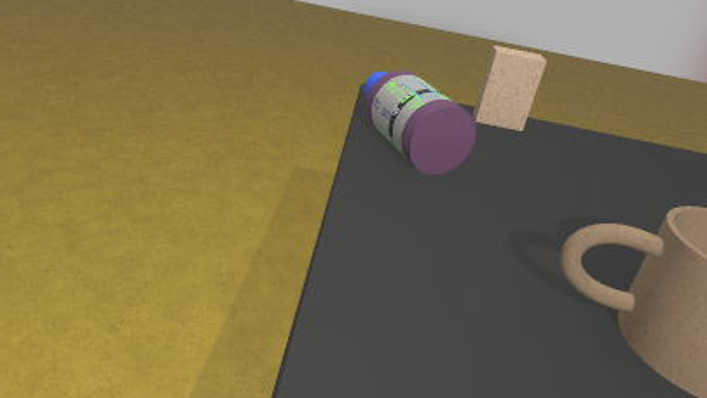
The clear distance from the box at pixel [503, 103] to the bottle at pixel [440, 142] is 0.08 meters.
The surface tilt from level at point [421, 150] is 90 deg.
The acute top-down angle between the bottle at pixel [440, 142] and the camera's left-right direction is 68 deg.
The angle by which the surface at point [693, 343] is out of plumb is 0 deg.
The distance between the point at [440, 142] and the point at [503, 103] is 0.16 meters.
